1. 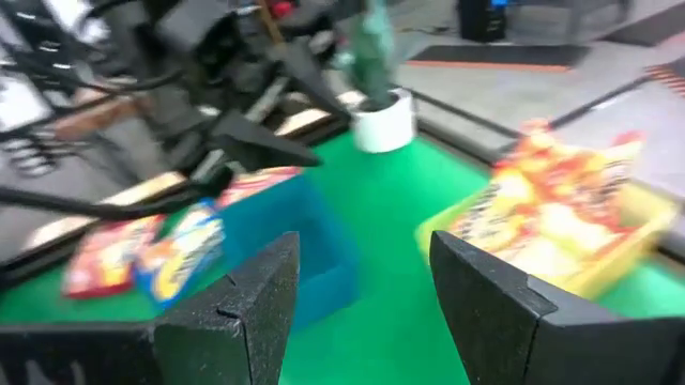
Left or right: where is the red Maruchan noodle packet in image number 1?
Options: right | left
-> right
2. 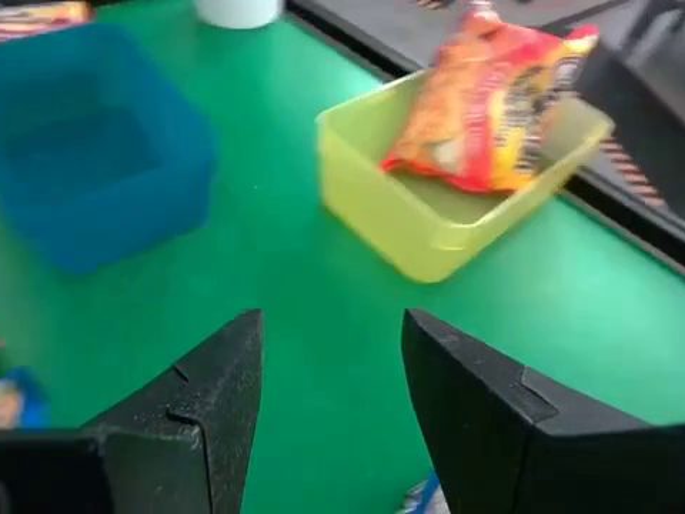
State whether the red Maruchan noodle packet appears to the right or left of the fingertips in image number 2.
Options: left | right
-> right
